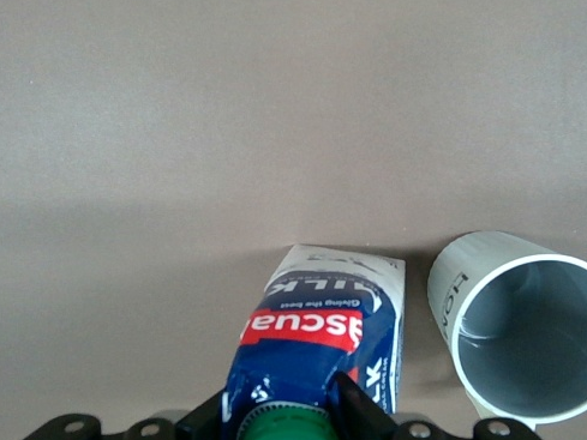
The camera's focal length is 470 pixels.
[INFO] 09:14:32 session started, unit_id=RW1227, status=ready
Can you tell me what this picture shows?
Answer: A black gripper is around a blue and white milk carton with a green cap, next to a white cup on a plain greyish-beige surface.
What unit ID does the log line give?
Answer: The unit ID in the log is RW1227.
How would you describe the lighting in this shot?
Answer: Dim and slightly uneven
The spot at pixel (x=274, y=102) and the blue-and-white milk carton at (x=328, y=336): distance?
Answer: Approx. 19.9cm.
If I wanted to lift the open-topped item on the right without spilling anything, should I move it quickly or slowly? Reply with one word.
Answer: Slowly
